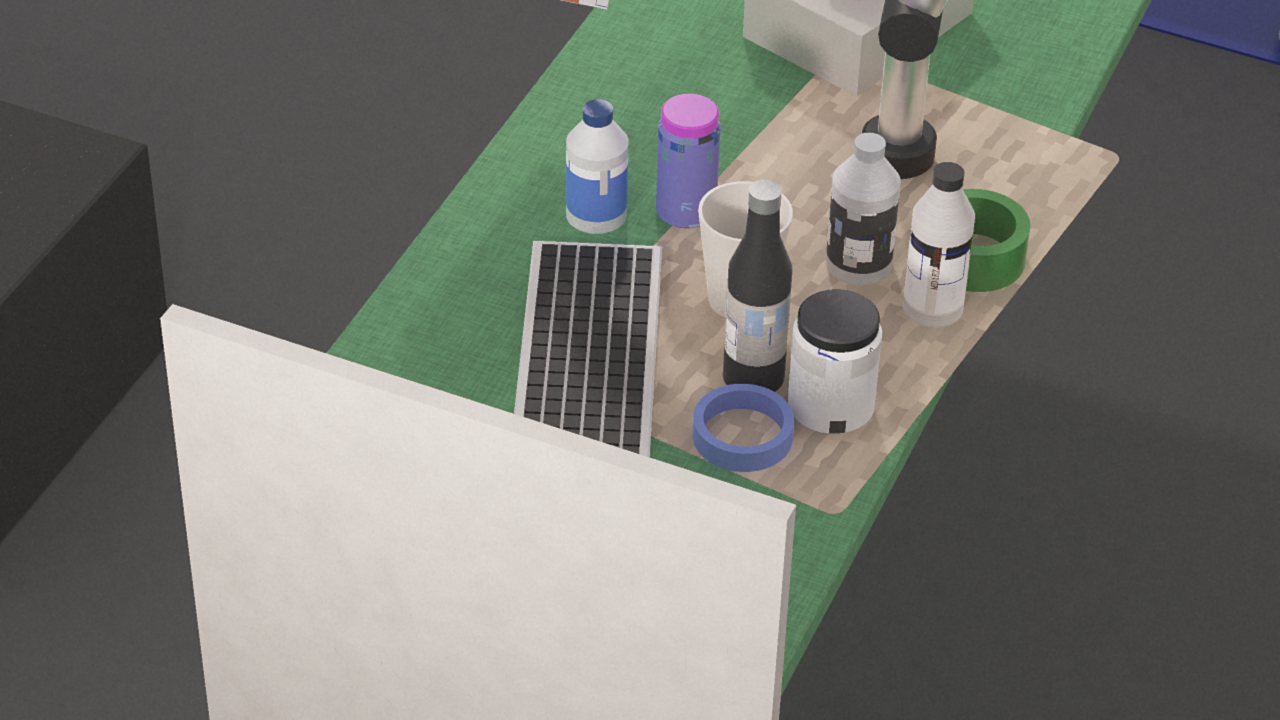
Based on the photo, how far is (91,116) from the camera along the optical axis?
14.495ft

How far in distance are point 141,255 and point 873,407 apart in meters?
1.452

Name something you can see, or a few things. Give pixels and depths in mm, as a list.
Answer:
- keyboard (591, 341): 2812 mm

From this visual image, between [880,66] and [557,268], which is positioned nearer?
[557,268]

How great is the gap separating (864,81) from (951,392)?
957 mm

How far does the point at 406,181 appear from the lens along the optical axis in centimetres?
431.9

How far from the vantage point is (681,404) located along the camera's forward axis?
9.102 feet

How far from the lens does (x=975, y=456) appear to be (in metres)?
3.913

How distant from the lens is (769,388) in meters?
2.781

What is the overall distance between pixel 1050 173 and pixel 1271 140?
4.901 ft

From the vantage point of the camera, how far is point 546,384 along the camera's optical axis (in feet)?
9.089

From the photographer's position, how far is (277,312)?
4.098 m

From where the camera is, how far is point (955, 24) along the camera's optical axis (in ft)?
10.607

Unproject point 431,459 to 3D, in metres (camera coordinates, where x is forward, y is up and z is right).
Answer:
(2.456, -0.084, -0.176)

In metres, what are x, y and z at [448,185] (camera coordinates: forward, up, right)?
(4.314, 0.259, -0.284)

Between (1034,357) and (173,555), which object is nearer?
(173,555)

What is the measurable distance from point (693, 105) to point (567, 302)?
0.238m

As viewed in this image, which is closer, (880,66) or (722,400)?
(722,400)
